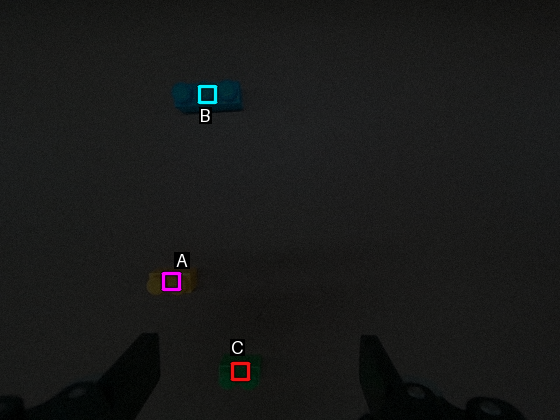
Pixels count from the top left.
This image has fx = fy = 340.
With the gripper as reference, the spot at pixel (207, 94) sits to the left.
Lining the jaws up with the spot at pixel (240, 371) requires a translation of six centimetres left and twenty-one centimetres down.
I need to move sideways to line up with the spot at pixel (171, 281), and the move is fifteen centimetres left.
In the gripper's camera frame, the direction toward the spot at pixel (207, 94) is up.
